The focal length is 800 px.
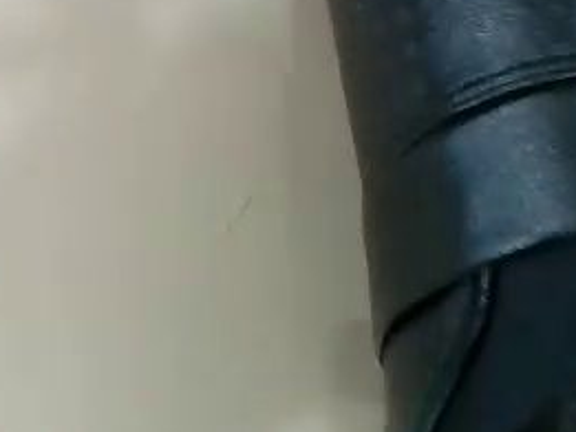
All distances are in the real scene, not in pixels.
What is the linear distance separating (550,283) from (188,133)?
0.334ft

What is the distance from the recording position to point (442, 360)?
0.11 metres

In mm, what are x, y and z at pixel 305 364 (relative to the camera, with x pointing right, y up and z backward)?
(5, -39, -205)

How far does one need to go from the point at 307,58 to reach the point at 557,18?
0.08 m

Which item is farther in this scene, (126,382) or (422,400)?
(126,382)

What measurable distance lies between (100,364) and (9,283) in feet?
0.10

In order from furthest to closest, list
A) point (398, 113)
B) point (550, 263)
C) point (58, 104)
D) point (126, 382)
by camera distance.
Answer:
1. point (126, 382)
2. point (58, 104)
3. point (398, 113)
4. point (550, 263)

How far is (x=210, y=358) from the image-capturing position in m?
0.20

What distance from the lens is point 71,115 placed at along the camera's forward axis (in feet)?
0.58

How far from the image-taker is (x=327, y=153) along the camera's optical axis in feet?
0.61

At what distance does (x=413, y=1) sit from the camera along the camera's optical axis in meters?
0.12

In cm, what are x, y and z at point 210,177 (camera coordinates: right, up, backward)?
(-1.8, 0.9, -18.6)

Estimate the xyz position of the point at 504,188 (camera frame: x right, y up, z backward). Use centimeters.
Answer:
(3.0, 0.4, -10.8)

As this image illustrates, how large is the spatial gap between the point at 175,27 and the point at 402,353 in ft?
0.30

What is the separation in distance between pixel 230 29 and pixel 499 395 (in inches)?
4.11

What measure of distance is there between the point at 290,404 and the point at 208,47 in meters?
0.10

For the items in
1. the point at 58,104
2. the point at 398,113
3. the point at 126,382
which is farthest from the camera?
the point at 126,382

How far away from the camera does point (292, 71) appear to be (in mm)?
180

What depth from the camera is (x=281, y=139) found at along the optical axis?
18.5 cm

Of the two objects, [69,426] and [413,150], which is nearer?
[413,150]

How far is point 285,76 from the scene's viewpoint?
180 millimetres

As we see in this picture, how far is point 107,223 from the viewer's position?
187 millimetres

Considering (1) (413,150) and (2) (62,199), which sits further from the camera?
(2) (62,199)
